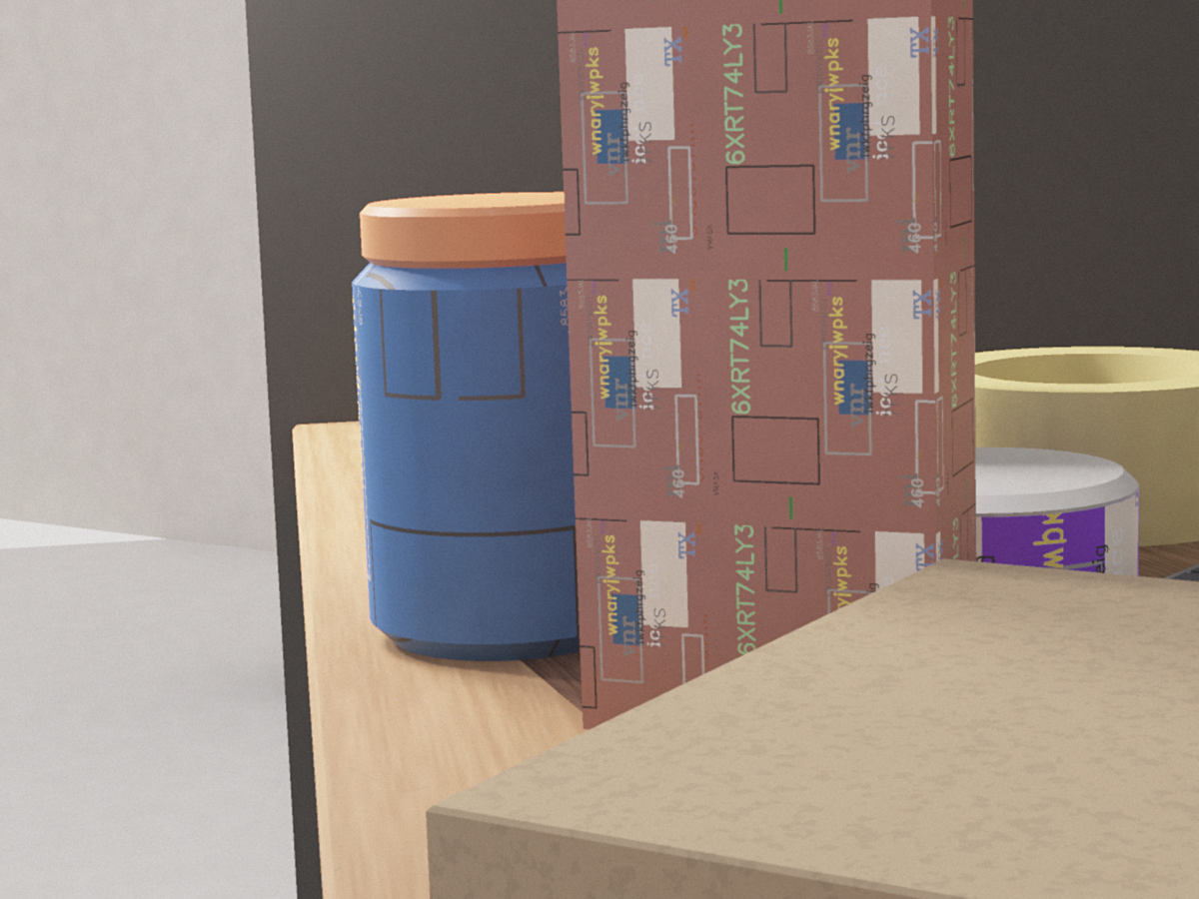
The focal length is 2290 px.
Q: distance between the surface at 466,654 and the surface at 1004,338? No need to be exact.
20 inches
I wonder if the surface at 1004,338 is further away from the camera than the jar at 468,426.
yes
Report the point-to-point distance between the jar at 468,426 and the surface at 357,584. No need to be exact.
5 inches
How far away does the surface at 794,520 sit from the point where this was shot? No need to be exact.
19 inches
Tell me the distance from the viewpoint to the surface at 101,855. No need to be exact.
116 inches
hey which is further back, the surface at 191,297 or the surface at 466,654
the surface at 191,297
